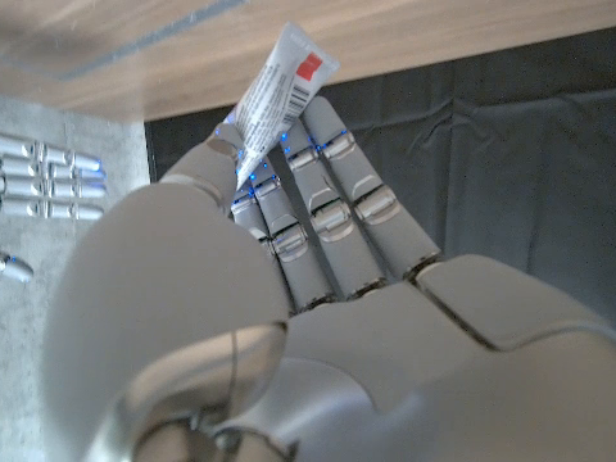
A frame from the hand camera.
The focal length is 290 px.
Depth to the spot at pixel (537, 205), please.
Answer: 426 mm
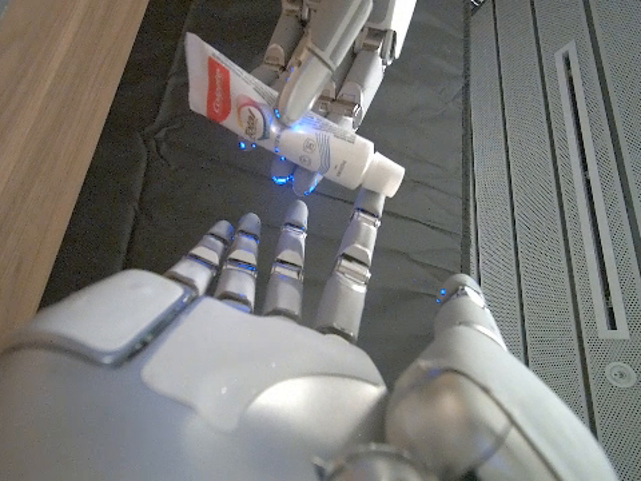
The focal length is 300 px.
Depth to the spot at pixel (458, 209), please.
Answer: 832 mm
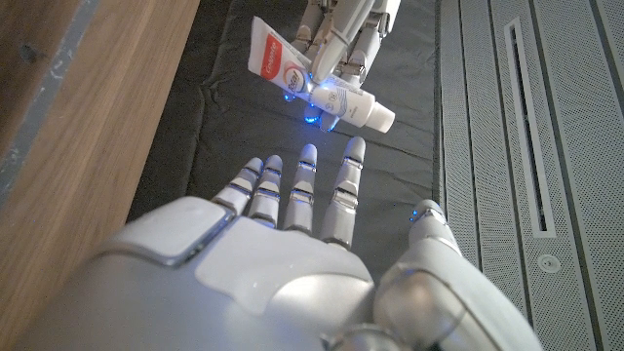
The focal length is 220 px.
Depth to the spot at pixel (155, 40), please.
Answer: 381 mm
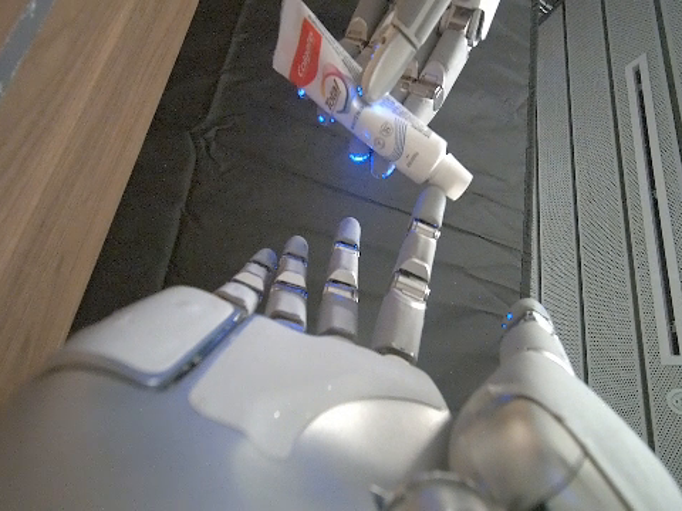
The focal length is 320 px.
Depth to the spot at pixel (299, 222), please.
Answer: 584 mm
